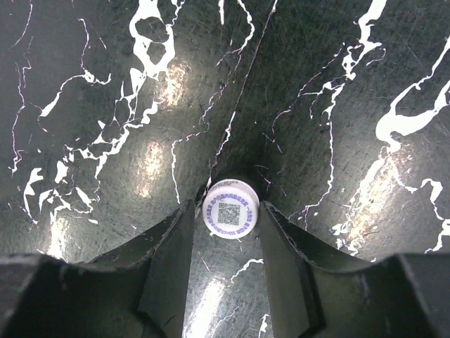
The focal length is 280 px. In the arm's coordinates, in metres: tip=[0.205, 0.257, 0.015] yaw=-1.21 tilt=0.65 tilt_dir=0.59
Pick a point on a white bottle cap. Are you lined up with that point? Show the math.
White bottle cap: pixel (232, 202)
Where the gripper would land if lowered straight down: (224, 207)
Error right in the picture ≈ 0.005 m
Error up in the picture ≈ 0.005 m
Picture right, in the arm's axes = (cos(yaw), sin(yaw)) = (cos(-1.21), sin(-1.21)) = (0.353, -0.936)
Picture up, in the arm's axes = (-sin(yaw), cos(yaw)) = (0.936, 0.353)
Move = error right × picture right + error up × picture up = 0.005 × (0.353, -0.936) + 0.005 × (0.936, 0.353) = (0.006, -0.003) m
New position = tip + move = (0.205, 0.257) + (0.006, -0.003) = (0.211, 0.254) m
Length of the move = √(0.006² + (-0.003)²) = 0.007 m
Lined up (within 0.02 m)? 0.007 < 0.02, so yes
